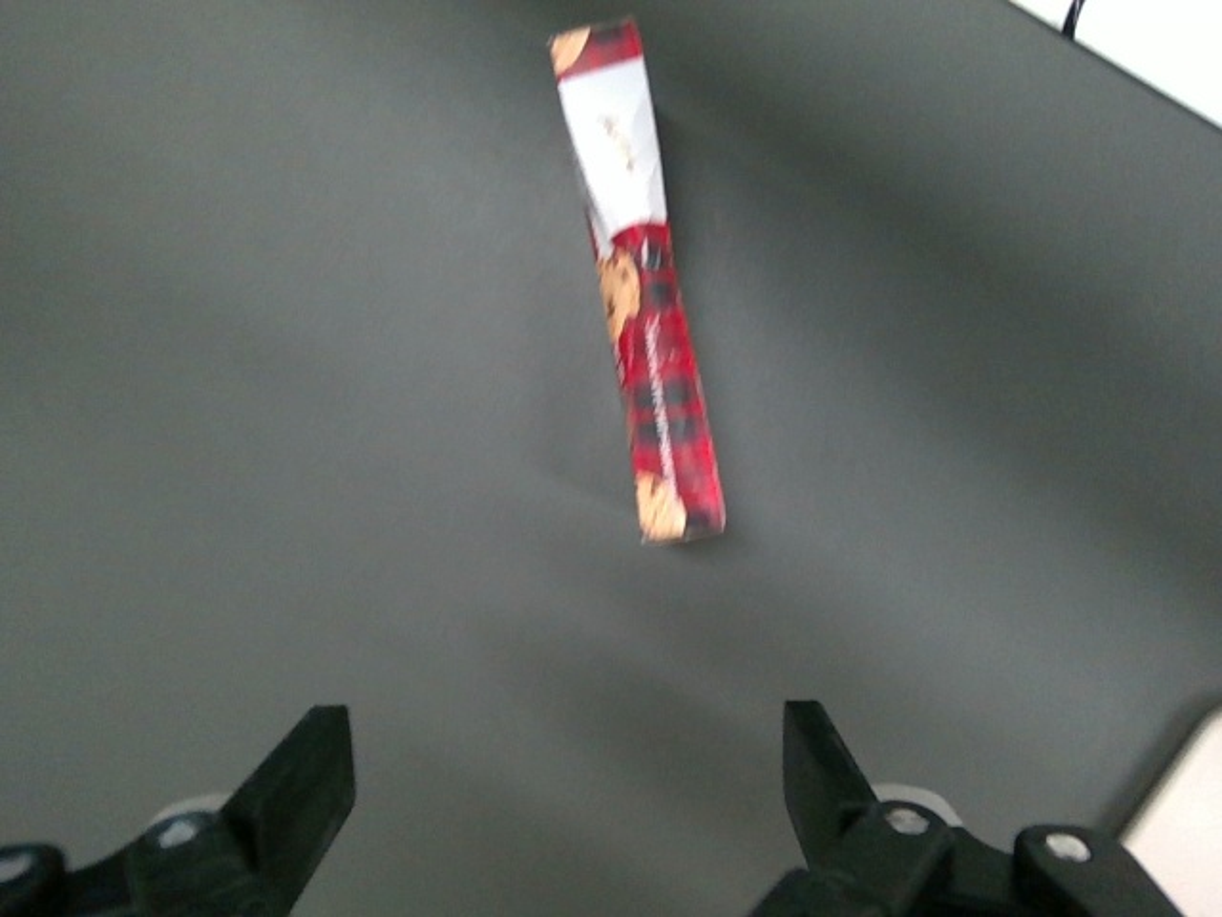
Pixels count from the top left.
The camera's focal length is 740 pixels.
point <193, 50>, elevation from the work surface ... 0.00 m.
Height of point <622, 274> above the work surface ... 0.08 m.
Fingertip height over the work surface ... 0.27 m.
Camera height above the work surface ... 0.43 m.
